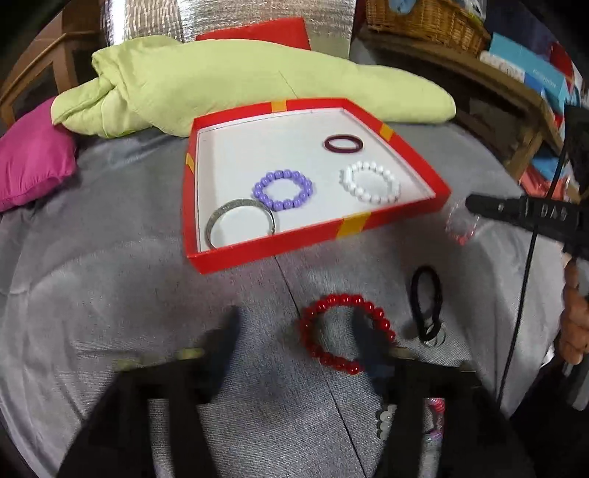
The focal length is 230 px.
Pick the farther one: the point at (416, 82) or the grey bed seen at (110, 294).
point at (416, 82)

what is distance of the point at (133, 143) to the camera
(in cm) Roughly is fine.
30

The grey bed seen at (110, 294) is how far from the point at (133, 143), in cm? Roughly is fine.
31

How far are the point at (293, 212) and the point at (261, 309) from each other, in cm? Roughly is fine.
10

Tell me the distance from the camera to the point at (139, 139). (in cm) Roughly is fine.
30

